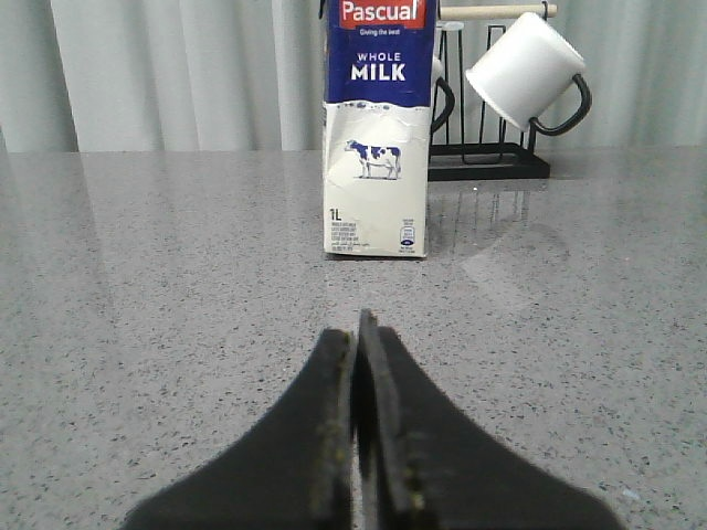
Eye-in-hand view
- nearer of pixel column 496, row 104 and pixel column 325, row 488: pixel column 325, row 488
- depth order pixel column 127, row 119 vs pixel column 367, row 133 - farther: pixel column 127, row 119
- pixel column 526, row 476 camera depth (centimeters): 6.5
